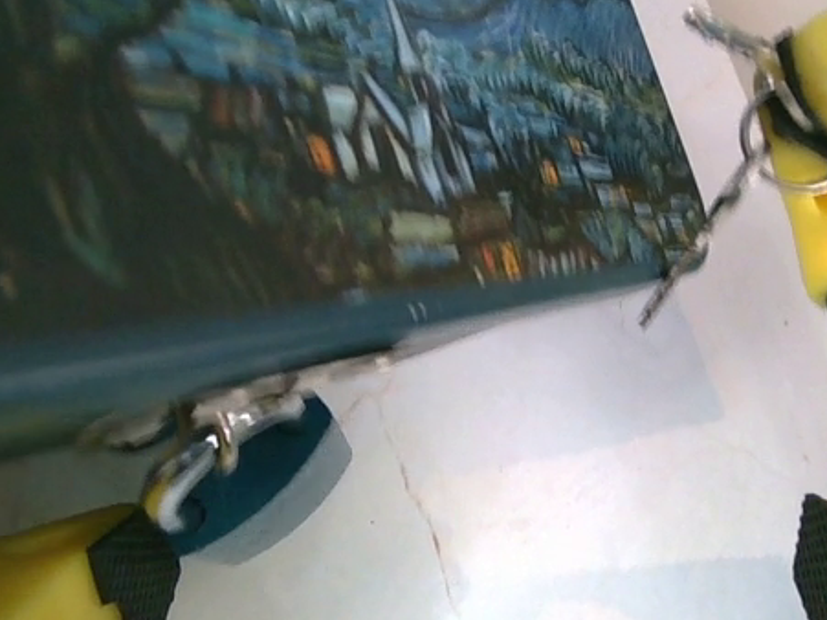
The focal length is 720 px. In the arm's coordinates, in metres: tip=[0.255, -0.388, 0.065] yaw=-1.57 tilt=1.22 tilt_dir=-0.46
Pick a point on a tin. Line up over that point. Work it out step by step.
Tin: at (252, 72)
Spot straight below the gripper: (257, 578)
Error right in the picture ~ -0.057 m
Error up in the picture ~ 0.022 m
Picture right, in the arm's axes = (cos(yaw), sin(yaw)) = (cos(-1.57), sin(-1.57)) = (0.001, -1.000)
Picture up, in the arm's axes = (-sin(yaw), cos(yaw)) = (1.000, 0.001)
Move = error right * picture right + error up * picture up = -0.057 * (0.001, -1.000) + 0.022 * (1.000, 0.001) = (0.022, 0.057) m
Target = tip + move = (0.255, -0.388) + (0.022, 0.057) = (0.277, -0.331) m
Distance to move = sqrt(0.022**2 + 0.057**2) = 0.061 m
Already lined up (within 0.02 m)? 0.061 >= 0.02, so no
